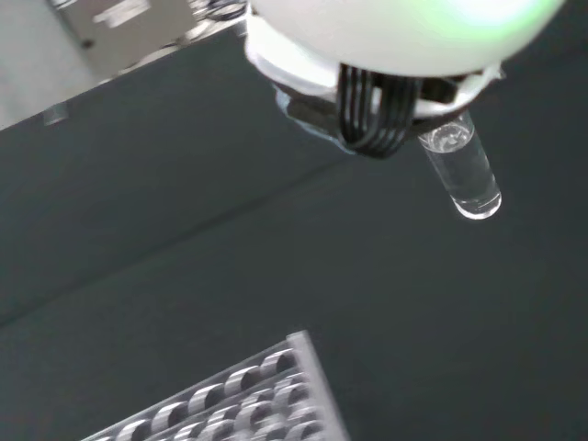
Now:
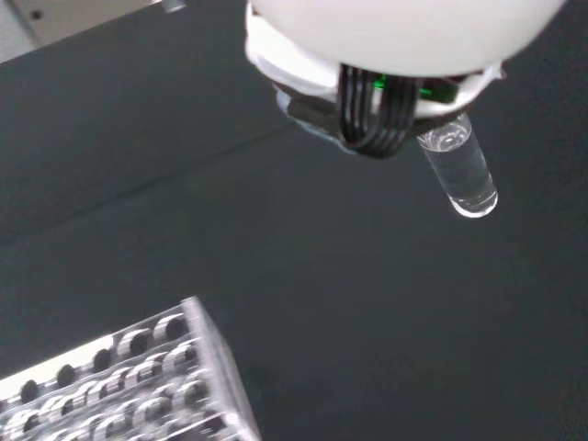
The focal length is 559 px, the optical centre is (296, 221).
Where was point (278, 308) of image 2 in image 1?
[374, 340]
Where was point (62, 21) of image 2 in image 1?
[112, 49]
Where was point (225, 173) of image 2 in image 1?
[305, 201]
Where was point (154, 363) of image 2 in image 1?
[263, 402]
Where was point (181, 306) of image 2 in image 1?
[287, 341]
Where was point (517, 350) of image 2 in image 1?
out of view
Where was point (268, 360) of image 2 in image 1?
[369, 395]
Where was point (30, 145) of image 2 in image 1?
[109, 178]
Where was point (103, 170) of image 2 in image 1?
[182, 201]
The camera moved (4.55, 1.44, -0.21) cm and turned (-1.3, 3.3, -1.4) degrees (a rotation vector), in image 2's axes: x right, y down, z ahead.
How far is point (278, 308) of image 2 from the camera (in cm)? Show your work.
Same point in image 1: (374, 340)
Lens distortion: small
With the camera's turn undone = (374, 340) rotated by (1.3, -3.3, 1.4) degrees = (338, 328)
Shift in x = 338 − 278 = 60 px
Pixels from centre = 338 − 296 = 42 px
Depth = (focal length × move right − pixels from centre × move ahead) / shift = (559 × 4.55 − 42 × (-0.21)) / 60 = (2543.45 − (-8.82)) / 60 = 2552.27 / 60 = 42.5 cm
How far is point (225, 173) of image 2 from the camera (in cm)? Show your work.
Same point in image 1: (305, 201)
Lens distortion: small
With the camera's turn undone = (305, 201) rotated by (1.3, -3.3, 1.4) degrees = (273, 188)
Shift in x = 273 − 225 = 48 px
Pixels from centre = 273 − 296 = -23 px
Depth = (focal length × move right − pixels from centre × move ahead) / shift = (559 × 4.55 − (-23) × (-0.21)) / 48 = (2543.45 − 4.83) / 48 = 2538.62 / 48 = 52.9 cm
